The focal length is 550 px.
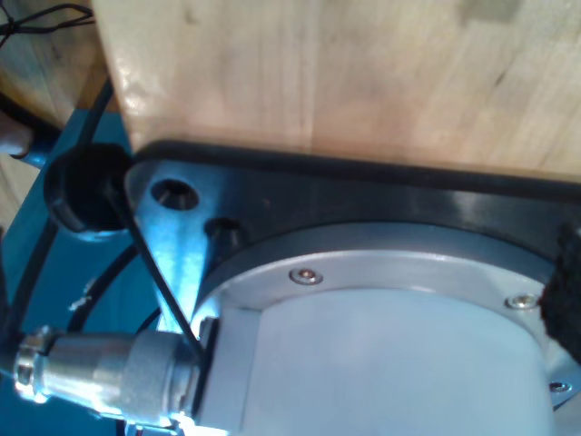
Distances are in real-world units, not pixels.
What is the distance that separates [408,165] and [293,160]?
0.03 metres

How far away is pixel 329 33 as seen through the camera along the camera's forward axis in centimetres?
10.0

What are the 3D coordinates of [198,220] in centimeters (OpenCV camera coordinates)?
(-2.3, 0.0, 13.9)

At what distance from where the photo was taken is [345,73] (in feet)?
0.35

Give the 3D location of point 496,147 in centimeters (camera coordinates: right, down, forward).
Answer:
(4.4, -1.6, 11.7)

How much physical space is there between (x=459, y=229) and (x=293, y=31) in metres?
0.06

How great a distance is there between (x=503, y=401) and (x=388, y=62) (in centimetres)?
7.8

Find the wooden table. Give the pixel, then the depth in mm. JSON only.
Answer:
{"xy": [363, 74], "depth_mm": 106}

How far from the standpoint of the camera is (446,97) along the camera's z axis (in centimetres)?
10.8

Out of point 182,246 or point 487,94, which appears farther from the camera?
point 182,246

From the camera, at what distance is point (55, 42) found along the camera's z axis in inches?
45.25

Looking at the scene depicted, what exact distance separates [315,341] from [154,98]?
0.07 m

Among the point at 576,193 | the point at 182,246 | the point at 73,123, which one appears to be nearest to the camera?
the point at 576,193

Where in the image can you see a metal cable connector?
(109, 372)

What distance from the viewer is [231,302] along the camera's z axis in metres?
0.15

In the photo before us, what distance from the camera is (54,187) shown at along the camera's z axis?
5.39 inches

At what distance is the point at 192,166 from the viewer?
124 mm

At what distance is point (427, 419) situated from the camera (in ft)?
0.38
